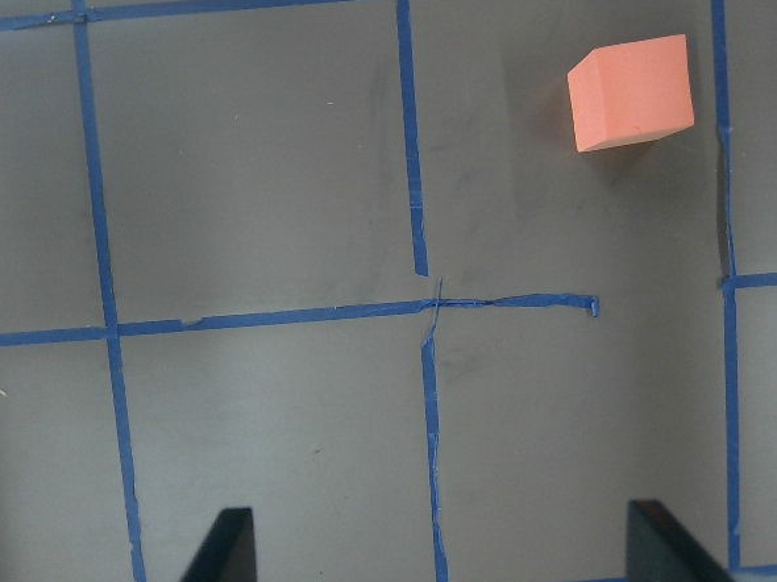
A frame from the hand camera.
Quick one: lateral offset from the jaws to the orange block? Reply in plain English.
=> Compared with the fingertips, the orange block sits off to the side by 0.144m to the right.
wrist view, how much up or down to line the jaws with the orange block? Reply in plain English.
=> Seen from the wrist camera, the orange block sits off the gripper axis vertically, at 0.171m up.
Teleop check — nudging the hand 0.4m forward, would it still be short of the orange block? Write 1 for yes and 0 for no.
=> 0
